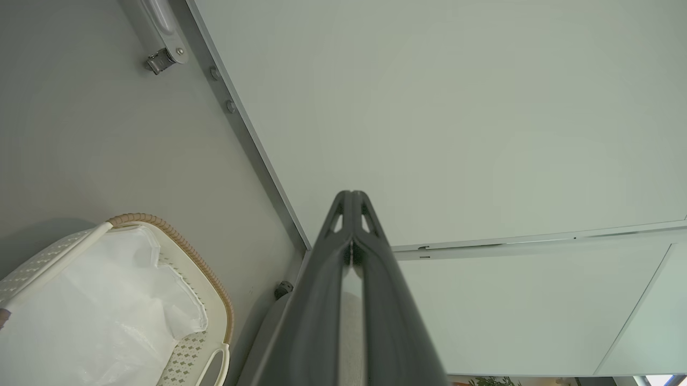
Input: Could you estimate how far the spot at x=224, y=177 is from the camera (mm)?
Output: 735
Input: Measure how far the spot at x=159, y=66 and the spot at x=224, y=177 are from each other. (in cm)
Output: 30.4
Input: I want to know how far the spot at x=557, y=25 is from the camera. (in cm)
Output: 48.2
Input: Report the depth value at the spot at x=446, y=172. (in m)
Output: 0.718
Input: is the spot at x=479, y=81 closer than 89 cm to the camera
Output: Yes
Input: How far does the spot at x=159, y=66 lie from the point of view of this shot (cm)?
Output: 53.1
